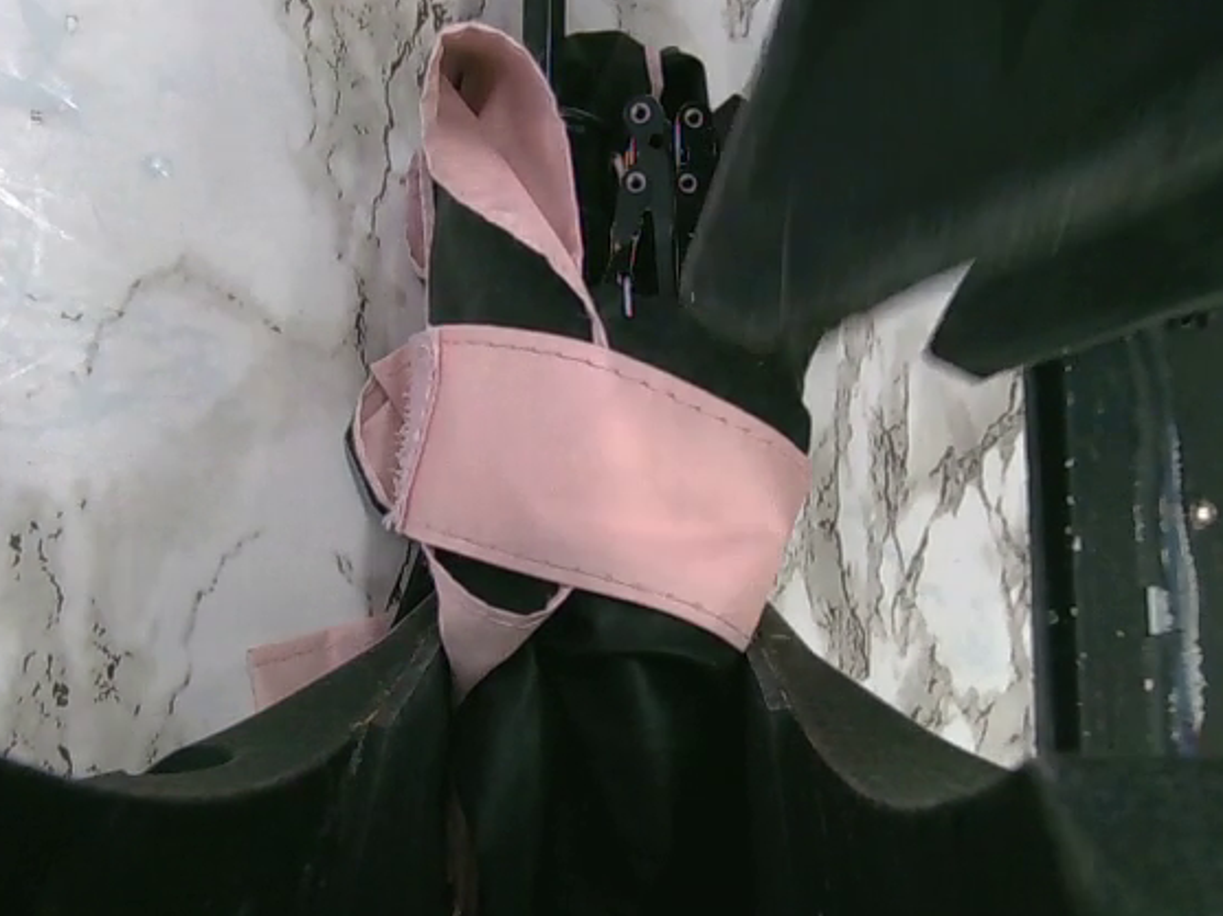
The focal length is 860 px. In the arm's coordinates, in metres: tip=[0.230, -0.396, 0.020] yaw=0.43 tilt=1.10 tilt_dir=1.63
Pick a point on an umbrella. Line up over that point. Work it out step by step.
Umbrella: pixel (596, 475)
Going straight down, the gripper lands at: (556, 602)
Offset right in the picture: about -0.026 m (measured in the arm's xy plane; from this camera angle, the point appears right of the landing spot)
Offset up in the picture: about 0.016 m
Picture right, in the arm's axes = (cos(yaw), sin(yaw)) = (cos(0.43), sin(0.43)) = (0.909, 0.417)
Picture up, in the arm's axes = (-sin(yaw), cos(yaw)) = (-0.417, 0.909)
Move = offset right * picture right + offset up * picture up = -0.026 * (0.909, 0.417) + 0.016 * (-0.417, 0.909) = (-0.030, 0.004) m
Goal = tip + move = (0.230, -0.396) + (-0.030, 0.004) = (0.200, -0.392) m
Length of the move = sqrt((-0.030)^2 + 0.004^2) = 0.030 m
Already lined up (within 0.02 m)? 0.030 >= 0.02, so no
